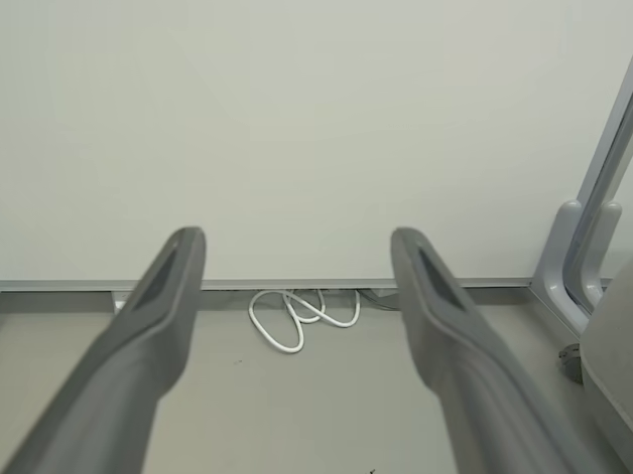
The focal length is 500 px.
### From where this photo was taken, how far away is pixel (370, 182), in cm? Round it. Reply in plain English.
Relative to the camera, pixel (370, 182) sits at a depth of 75 cm.

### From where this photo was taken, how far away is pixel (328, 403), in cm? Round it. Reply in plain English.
Relative to the camera, pixel (328, 403) sits at a depth of 72 cm.

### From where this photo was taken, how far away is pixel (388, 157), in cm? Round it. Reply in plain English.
Relative to the camera, pixel (388, 157) sits at a depth of 73 cm.

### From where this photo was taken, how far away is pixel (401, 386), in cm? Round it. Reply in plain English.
Relative to the camera, pixel (401, 386) sits at a depth of 76 cm.

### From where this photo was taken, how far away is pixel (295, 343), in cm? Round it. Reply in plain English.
Relative to the camera, pixel (295, 343) sits at a depth of 81 cm.

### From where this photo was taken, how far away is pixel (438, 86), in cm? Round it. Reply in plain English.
Relative to the camera, pixel (438, 86) sits at a depth of 68 cm.

